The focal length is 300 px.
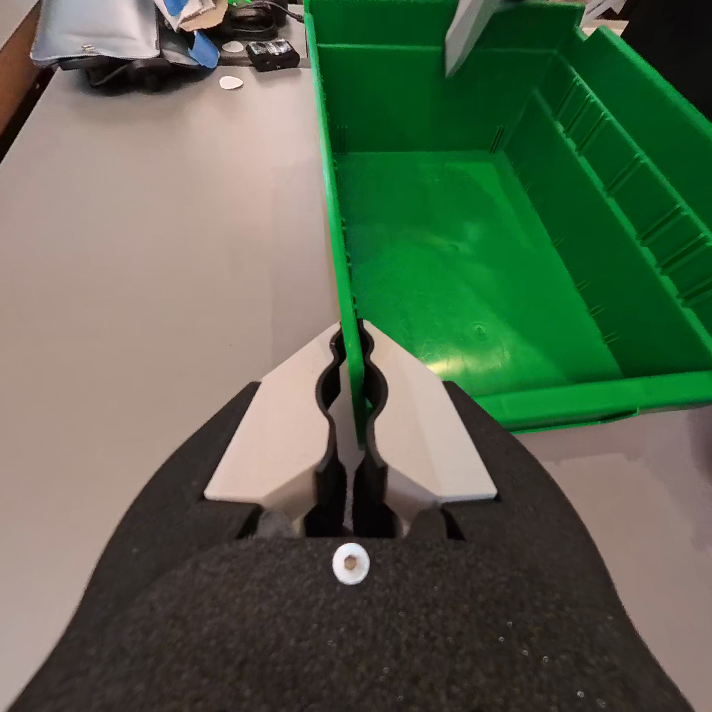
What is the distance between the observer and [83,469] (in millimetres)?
163

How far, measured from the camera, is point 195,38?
1.086 feet

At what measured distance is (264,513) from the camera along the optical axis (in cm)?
6.2

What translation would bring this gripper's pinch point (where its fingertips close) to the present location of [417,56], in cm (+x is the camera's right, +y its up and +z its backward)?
(4.8, 22.1, -8.2)

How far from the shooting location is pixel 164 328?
203mm

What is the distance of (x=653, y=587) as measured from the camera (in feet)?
0.515

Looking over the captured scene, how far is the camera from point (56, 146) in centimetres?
27.2

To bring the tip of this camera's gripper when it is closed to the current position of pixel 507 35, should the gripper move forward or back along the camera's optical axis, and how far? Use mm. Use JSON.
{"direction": "forward", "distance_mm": 77}

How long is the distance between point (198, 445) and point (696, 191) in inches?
10.55

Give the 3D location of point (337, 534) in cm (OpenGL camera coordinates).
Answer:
(-1.0, -9.5, -15.8)

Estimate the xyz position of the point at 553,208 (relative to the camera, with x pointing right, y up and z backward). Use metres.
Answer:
(0.166, 0.124, -0.251)

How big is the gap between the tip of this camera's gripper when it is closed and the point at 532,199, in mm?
237

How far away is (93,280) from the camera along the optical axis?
0.215 m

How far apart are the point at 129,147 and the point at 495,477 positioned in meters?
0.391

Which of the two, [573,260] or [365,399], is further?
[573,260]

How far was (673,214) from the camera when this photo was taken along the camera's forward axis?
17.4 cm

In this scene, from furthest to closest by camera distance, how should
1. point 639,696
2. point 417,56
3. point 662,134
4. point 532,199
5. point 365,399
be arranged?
point 532,199 → point 417,56 → point 662,134 → point 365,399 → point 639,696

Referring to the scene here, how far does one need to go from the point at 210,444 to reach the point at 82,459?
0.150 metres

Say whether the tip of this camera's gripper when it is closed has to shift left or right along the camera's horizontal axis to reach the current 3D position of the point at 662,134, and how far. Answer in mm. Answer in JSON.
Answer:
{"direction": "right", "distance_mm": 181}

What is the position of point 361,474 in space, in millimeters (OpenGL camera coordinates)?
(3, -68, -171)

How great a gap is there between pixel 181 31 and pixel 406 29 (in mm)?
314

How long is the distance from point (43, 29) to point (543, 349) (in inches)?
21.33

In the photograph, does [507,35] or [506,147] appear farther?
[506,147]

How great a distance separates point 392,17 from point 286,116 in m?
0.142

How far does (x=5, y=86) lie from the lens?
0.972ft

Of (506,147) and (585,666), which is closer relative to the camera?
(585,666)

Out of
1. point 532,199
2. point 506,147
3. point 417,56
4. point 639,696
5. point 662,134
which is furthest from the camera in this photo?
point 506,147
